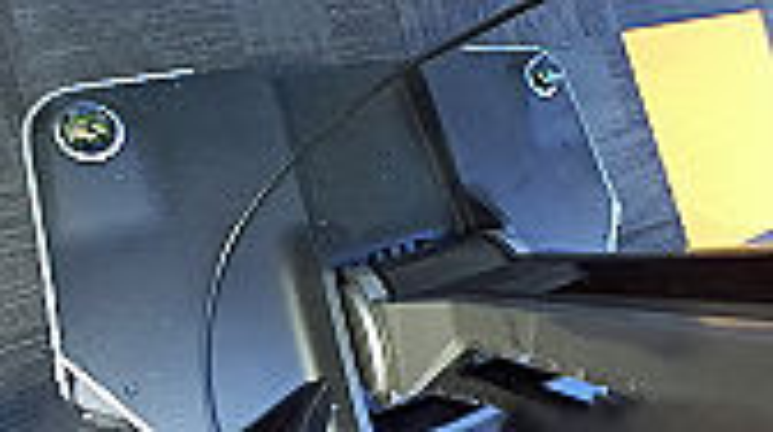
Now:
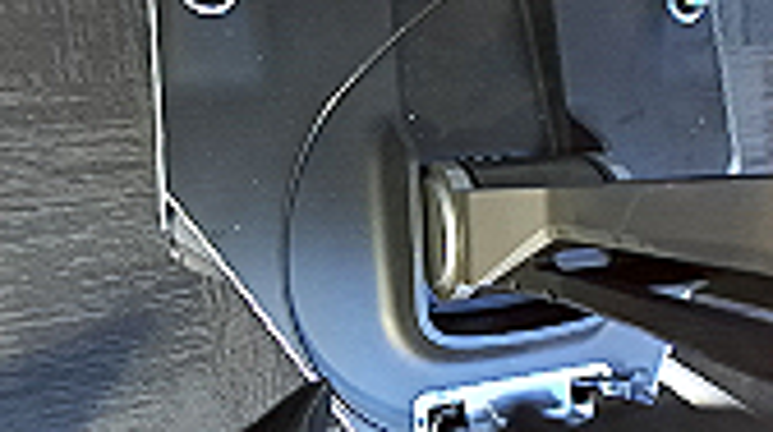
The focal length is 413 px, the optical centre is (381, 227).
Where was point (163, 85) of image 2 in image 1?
[48, 242]
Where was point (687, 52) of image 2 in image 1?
[554, 120]
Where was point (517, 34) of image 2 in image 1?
[407, 125]
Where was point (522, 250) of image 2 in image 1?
[440, 360]
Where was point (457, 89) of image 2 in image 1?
[361, 186]
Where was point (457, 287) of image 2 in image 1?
[392, 394]
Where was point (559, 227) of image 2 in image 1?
[467, 337]
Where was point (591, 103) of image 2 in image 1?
[484, 179]
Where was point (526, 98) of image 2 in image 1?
[426, 182]
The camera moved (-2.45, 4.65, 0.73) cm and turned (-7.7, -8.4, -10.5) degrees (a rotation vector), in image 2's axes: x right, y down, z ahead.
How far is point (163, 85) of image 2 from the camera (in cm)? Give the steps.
In image 1: (48, 242)
Lens distortion: small
Without the rotation = (48, 242) rotated by (7.7, 8.4, 10.5) degrees = (142, 137)
Parallax in y = 137 - 85 = 52 px
Pixels from centre = 137 - 227 = -90 px
Depth = (focal length * move down - pixels from centre * move ahead) / parallax = (413 * 4.65 - (-90) * 0.73) / 52 = (1920.45 - (-65.7)) / 52 = 1986.15 / 52 = 38.2 cm
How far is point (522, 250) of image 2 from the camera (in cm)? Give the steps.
In image 1: (440, 360)
Lens distortion: small
Without the rotation = (440, 360) rotated by (7.7, 8.4, 10.5) degrees = (480, 318)
Parallax in y = 318 - 250 = 68 px
Pixels from centre = 318 - 227 = 91 px
Depth = (focal length * move down - pixels from centre * move ahead) / parallax = (413 * 4.65 - 91 * 0.73) / 68 = (1920.45 - 66.43) / 68 = 1854.02 / 68 = 27.3 cm
